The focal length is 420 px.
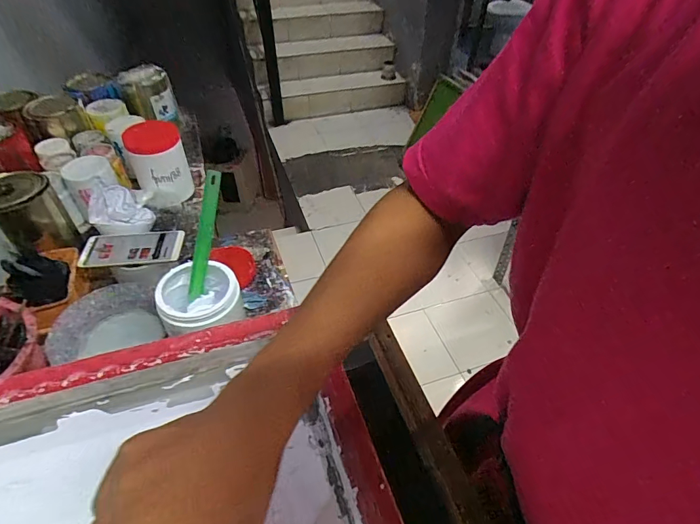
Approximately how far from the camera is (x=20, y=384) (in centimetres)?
37.2

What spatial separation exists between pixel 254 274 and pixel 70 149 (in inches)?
18.69

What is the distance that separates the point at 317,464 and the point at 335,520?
4.7 cm

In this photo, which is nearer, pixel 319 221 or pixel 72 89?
pixel 72 89

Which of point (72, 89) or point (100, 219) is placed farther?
point (72, 89)

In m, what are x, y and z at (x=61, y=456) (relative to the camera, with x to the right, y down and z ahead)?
(-0.249, 0.168, 0.360)

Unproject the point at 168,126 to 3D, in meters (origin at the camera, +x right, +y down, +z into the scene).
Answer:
(-0.357, -0.267, 0.822)

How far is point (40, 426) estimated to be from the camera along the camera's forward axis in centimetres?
37.7

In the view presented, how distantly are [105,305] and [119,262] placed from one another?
80mm

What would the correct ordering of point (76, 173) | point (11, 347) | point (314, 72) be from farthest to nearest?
point (314, 72)
point (76, 173)
point (11, 347)

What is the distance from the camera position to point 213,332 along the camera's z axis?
422 millimetres

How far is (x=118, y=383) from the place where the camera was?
391 mm

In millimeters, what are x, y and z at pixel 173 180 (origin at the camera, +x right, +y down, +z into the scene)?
(-352, -162, 830)

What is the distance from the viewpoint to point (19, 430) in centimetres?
37.4

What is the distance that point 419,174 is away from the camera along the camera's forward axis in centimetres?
31.9

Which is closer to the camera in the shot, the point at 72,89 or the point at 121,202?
the point at 121,202

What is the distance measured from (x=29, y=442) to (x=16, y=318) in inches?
8.52

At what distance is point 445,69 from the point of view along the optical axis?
90.42 inches

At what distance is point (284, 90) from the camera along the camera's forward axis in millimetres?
2609

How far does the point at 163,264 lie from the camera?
682 millimetres

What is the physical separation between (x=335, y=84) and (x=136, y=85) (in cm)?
185.2

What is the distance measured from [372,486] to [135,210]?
2.214 feet

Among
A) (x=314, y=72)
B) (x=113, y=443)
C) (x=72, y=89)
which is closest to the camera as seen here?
(x=113, y=443)
